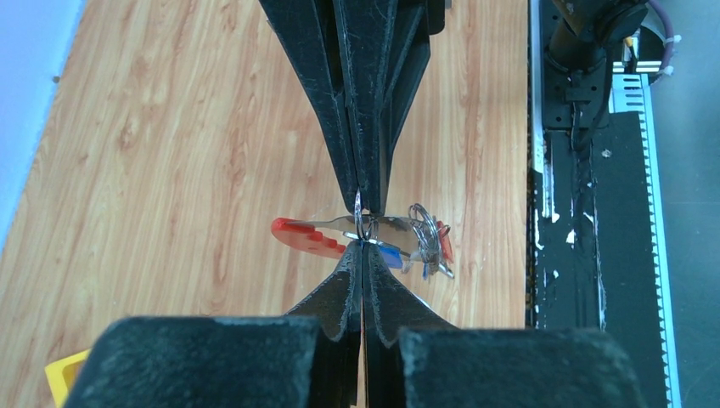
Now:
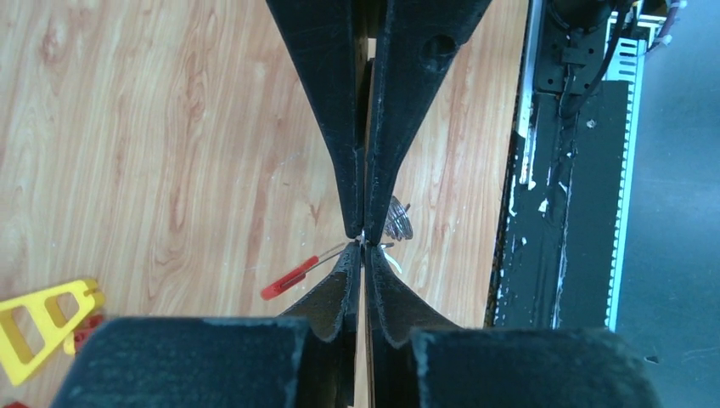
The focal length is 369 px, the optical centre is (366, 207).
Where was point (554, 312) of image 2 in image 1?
hidden
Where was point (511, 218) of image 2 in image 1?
[539, 251]
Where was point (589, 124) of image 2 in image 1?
[605, 154]
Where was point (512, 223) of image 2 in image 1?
[540, 256]
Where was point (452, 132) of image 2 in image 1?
[469, 174]
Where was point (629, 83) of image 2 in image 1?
[639, 113]
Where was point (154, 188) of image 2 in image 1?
[201, 246]
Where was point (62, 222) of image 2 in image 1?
[123, 281]
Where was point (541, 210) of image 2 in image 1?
[569, 241]
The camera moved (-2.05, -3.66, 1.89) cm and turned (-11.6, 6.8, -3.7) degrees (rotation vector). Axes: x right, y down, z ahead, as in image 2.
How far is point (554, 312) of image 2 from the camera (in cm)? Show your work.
Match in image 1: hidden, so can't triangulate
Depth ≈ 39.7 cm
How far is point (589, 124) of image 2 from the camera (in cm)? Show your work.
Match in image 1: (605, 154)
Lens distortion: small
With the camera's turn undone = (605, 154) rotated by (11.6, -6.8, 3.7) degrees = (561, 95)
Disparity in y = 95 − 124 = -29 px
Pixels from centre = 95 − 207 = -112 px
Depth = (focal length × move down − pixels from centre × move ahead) / disparity = (369 × (-3.66) − (-112) × 1.89) / (-29) = (-1350.54 − (-211.68)) / (-29) = -1138.86 / (-29) = 39.3 cm
